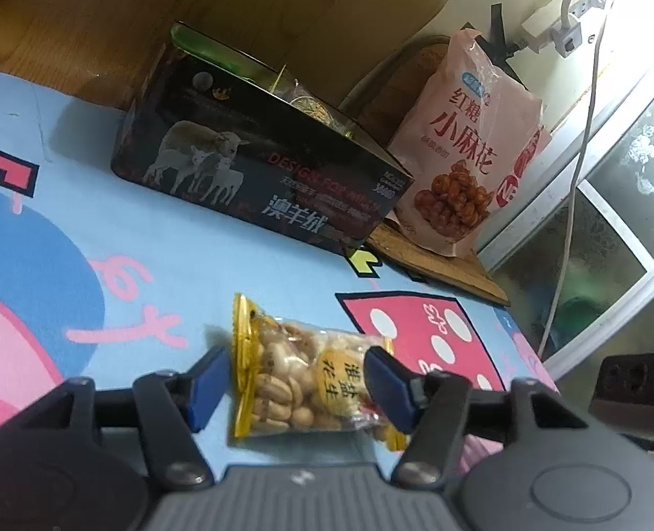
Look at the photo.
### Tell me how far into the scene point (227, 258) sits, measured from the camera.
Looks like 22.0 cm.

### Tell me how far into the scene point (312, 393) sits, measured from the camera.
Looks like 14.6 cm.

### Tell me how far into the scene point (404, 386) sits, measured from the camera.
Looks like 10.7 cm.

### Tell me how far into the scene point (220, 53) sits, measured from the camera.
Looks like 28.4 cm.

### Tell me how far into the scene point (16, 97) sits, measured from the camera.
Looks like 18.2 cm.

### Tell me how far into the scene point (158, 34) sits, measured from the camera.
Looks like 26.0 cm.

